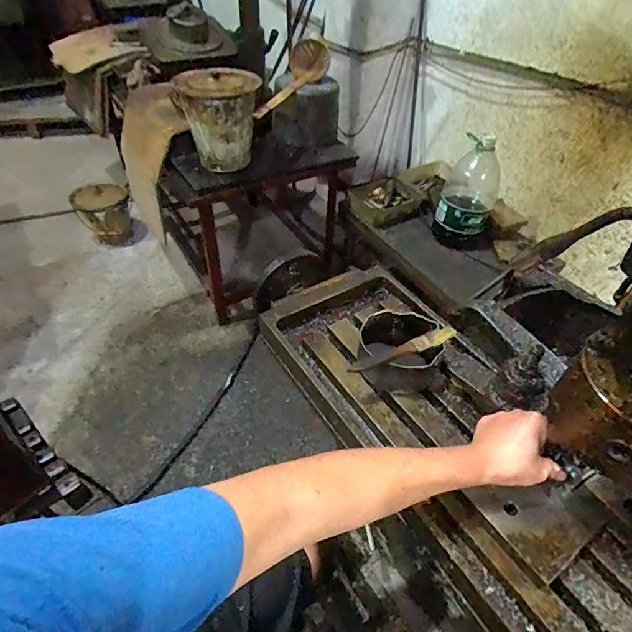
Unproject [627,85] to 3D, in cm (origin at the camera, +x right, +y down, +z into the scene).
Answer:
(91.5, -67.6, 125.9)

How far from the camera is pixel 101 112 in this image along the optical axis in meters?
2.179

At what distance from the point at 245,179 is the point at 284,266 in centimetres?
78.3

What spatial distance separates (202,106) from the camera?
120.2 centimetres

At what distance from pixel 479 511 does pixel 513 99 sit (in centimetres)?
164.1

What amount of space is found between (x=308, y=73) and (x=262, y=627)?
1648mm

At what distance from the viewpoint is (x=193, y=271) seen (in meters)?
1.984

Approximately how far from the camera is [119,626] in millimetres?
221

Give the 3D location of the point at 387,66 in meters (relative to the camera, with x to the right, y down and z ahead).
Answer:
(0.320, -1.113, 1.912)

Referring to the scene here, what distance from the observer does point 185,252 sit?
2.039 m

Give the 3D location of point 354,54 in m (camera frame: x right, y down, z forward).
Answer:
(0.167, -1.144, 1.877)

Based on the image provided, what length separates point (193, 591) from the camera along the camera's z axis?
0.830ft

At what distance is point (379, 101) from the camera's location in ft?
6.593

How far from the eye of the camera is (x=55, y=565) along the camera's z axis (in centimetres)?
21.0

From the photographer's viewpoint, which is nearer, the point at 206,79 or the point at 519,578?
the point at 519,578

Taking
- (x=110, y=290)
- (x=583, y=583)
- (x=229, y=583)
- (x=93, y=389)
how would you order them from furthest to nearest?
(x=110, y=290) → (x=93, y=389) → (x=583, y=583) → (x=229, y=583)

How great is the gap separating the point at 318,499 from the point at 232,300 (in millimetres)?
1568

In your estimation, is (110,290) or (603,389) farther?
(110,290)

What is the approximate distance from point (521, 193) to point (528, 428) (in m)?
1.465

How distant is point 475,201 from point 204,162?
2.955ft

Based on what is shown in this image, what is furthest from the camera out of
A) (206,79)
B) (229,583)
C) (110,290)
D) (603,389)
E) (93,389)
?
(110,290)

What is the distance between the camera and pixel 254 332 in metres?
1.771

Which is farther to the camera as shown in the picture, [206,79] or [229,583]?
[206,79]
